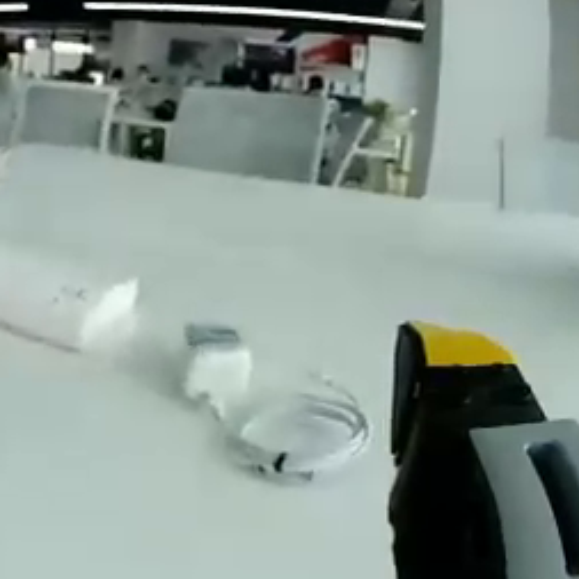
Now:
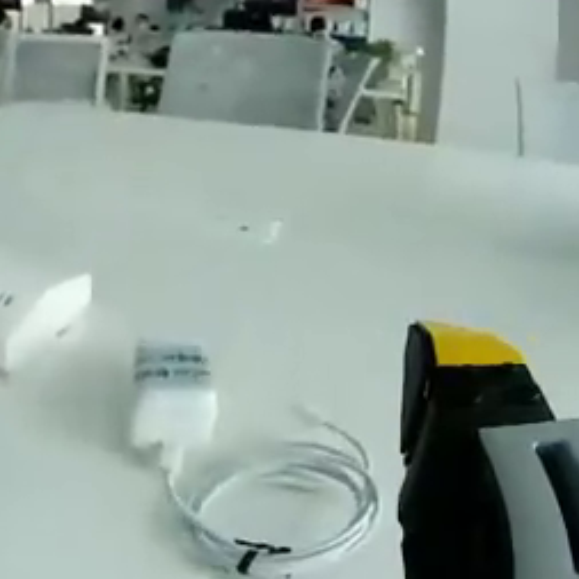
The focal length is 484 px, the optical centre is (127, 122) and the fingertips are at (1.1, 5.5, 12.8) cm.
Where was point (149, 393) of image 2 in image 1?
[200, 354]
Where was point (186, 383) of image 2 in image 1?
[228, 348]
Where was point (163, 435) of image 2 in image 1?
[209, 387]
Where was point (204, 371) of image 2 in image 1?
[243, 337]
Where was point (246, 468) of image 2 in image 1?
[273, 408]
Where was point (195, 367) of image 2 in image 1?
[234, 339]
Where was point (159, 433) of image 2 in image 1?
[206, 385]
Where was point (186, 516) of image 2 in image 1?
[233, 436]
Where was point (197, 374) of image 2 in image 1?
[236, 343]
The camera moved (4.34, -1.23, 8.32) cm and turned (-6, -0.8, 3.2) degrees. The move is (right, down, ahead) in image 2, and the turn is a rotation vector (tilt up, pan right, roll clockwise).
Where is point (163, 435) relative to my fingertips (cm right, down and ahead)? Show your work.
Match in image 1: (209, 387)
Lens distortion: too large to triangulate
Estimated depth ≈ 17.0 cm
Right of the camera ≈ 1.5 cm
Down from the camera ≈ 13.1 cm
From the fingertips = (right, down, depth) − fingertips = (1.5, 13.1, 17.0) − (1.1, 5.5, 12.8) = (0.4, 7.6, 4.2) cm
If I closed now, would that point be between the fingertips? no
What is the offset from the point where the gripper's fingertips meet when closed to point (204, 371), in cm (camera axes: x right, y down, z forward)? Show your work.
Match in image 1: (243, 337)
Lens distortion: significant, but it mostly cancels in the depth
Without the rotation = (243, 337) rotated by (6, 0.8, -3.2) degrees = (256, 273)
Disparity in y = 273 − 371 = -98 px
Pixels from centre = 273 − 122 = 151 px
Depth = (focal length × move down − pixels from centre × move ahead) / disparity = (484 × (-1.23) − 151 × 8.32) / (-98) = (-595.32 − 1256.32) / (-98) = -1851.64 / (-98) = 18.9 cm
Right of the camera ≈ 3.4 cm
Down from the camera ≈ 10.9 cm
From the fingertips = (right, down, depth) − fingertips = (3.4, 10.9, 18.9) − (1.1, 5.5, 12.8) = (2.3, 5.4, 6.1) cm
If I closed now, would that point be between the fingertips? no
